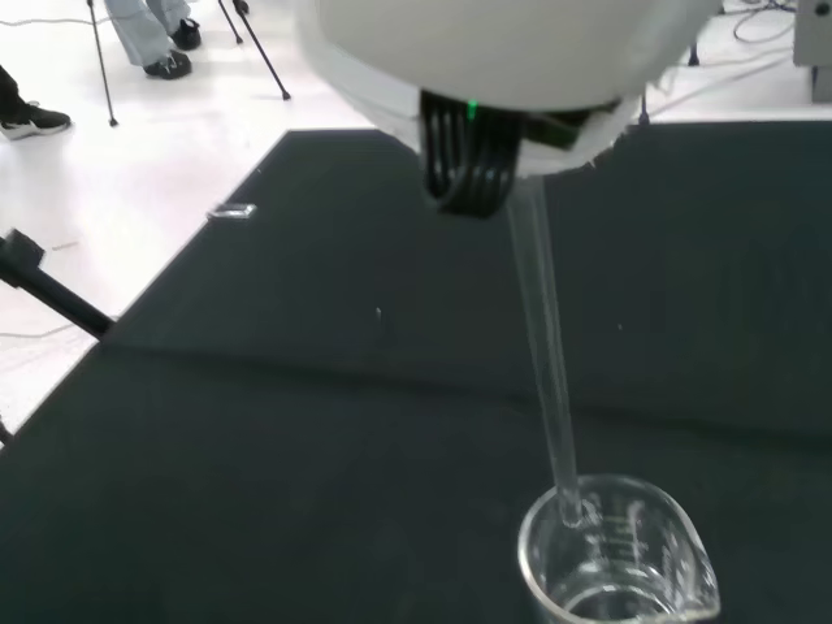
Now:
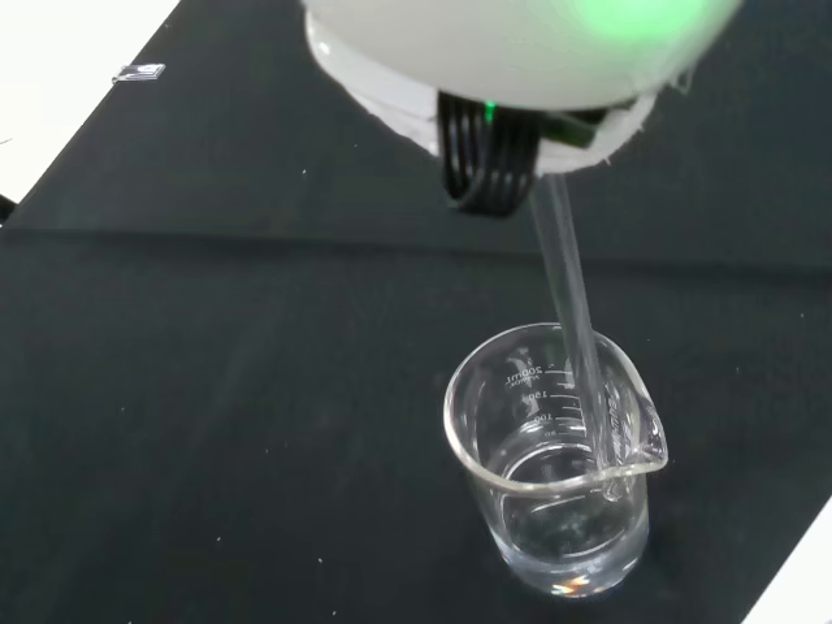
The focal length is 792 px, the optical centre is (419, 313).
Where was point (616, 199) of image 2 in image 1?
[664, 360]
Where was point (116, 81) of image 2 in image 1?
[210, 216]
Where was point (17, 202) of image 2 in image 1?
[114, 320]
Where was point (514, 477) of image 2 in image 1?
[573, 612]
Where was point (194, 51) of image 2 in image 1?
[282, 196]
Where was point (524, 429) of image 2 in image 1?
[584, 569]
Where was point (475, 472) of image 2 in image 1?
[550, 604]
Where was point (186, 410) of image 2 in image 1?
[265, 524]
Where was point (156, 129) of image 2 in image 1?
[246, 263]
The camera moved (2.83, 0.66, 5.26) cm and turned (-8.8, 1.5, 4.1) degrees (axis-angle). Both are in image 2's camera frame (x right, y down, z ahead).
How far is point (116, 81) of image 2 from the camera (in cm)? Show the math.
Match in image 1: (210, 216)
Lens distortion: small
Without the rotation = (210, 216) rotated by (8.8, -1.5, -4.1) degrees = (170, 105)
Parallax in x = 170 - 116 = 54 px
Pixels from centre = 170 - 419 = -249 px
Depth = (focal length * move right - pixels from centre * move ahead) / parallax = (792 * 2.83 - (-249) * 5.26) / 54 = (2241.36 - (-1309.74)) / 54 = 3551.1 / 54 = 65.8 cm
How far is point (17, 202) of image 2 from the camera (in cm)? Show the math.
Match in image 1: (114, 320)
Lens distortion: small
Without the rotation = (114, 320) rotated by (8.8, -1.5, -4.1) degrees = (84, 220)
Parallax in x = 84 - 17 = 67 px
Pixels from centre = 84 - 419 = -335 px
Depth = (focal length * move right - pixels from centre * move ahead) / parallax = (792 * 2.83 - (-335) * 5.26) / 67 = (2241.36 - (-1762.1)) / 67 = 4003.46 / 67 = 59.8 cm
